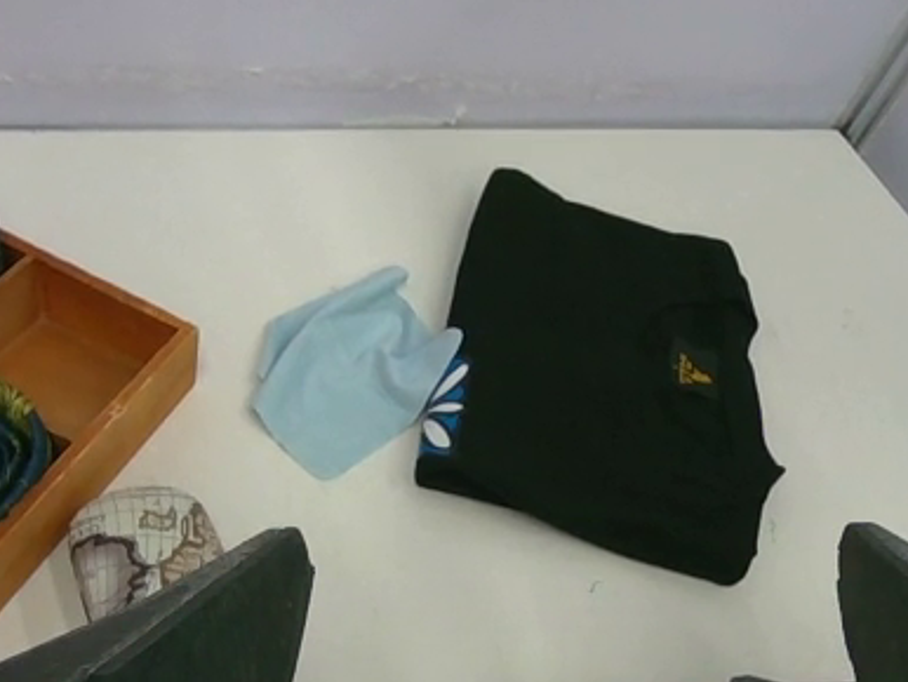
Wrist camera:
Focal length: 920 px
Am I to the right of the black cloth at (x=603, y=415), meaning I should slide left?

no

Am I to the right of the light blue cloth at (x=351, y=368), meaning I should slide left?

yes

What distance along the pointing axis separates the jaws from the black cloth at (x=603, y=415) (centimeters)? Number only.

28.5

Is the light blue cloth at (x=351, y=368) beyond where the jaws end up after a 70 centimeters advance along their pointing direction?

no

